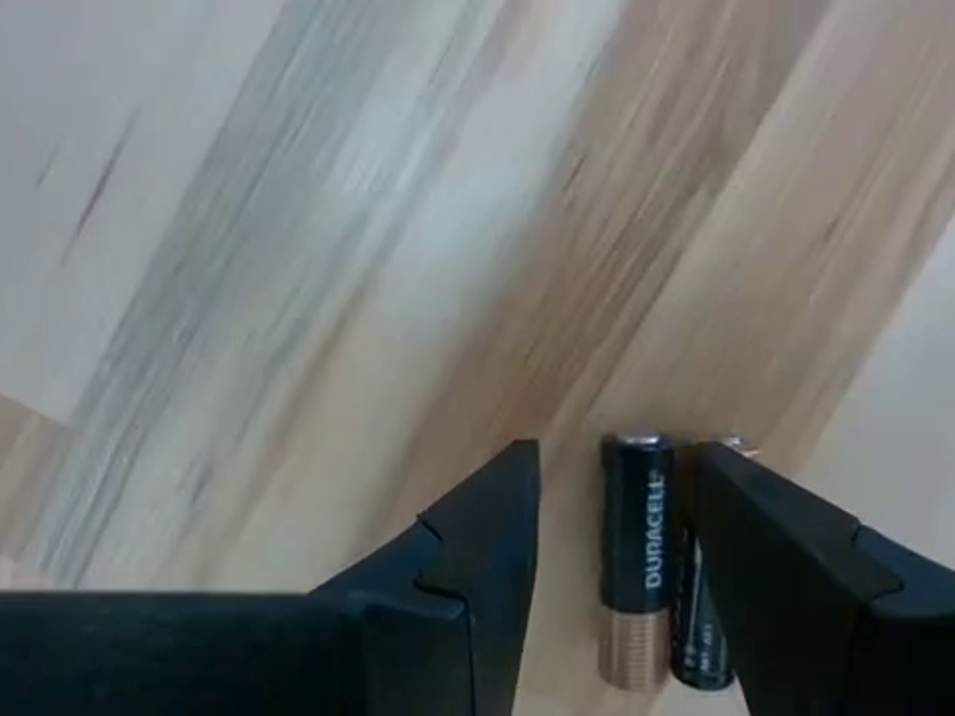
<question>From the wrist camera's point of view, how high or low is the black-and-copper cylindrical battery at (x=637, y=587) relative to the gripper's aim? Tell me briefly.</question>
<answer>It's 27 mm down.</answer>
<question>How far does the black-and-copper cylindrical battery at (x=637, y=587) sit to either side of the jaws? Tell me briefly.</question>
<answer>Close to 4 mm right.</answer>
